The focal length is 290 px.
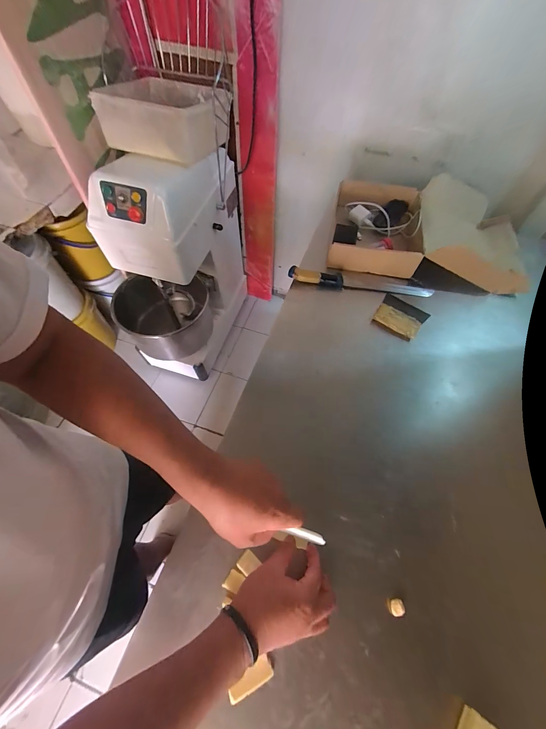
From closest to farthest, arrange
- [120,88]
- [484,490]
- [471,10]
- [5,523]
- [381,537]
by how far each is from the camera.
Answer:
[5,523]
[381,537]
[484,490]
[471,10]
[120,88]

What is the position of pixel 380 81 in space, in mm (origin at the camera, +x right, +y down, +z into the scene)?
(344, -902, 916)

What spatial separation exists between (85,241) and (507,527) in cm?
154.9

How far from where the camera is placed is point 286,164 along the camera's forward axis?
1.198m

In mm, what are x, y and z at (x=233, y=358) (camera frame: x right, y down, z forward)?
(-213, -31, 1537)

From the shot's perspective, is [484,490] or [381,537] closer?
[381,537]

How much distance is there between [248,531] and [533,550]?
18.78 inches

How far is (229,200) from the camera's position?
45.63 inches

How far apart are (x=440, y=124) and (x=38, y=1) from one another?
1.060 meters

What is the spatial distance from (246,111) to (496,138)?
833mm

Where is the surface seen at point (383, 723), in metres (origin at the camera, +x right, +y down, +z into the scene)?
(0.135, 0.436, 0.349)

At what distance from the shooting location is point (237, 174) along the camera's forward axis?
116.0 centimetres

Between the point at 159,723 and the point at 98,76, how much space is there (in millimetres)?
1380

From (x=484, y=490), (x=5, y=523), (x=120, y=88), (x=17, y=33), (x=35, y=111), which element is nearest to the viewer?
(x=5, y=523)

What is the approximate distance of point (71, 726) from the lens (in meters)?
0.242

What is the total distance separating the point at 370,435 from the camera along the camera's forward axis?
530 mm

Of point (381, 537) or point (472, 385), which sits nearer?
point (381, 537)

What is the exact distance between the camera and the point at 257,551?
0.418 meters

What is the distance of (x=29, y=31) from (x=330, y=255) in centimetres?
85.1

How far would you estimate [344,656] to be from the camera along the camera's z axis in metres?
0.376

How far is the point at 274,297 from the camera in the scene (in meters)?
1.751

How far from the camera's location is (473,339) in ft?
2.064

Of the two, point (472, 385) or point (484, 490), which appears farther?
point (472, 385)
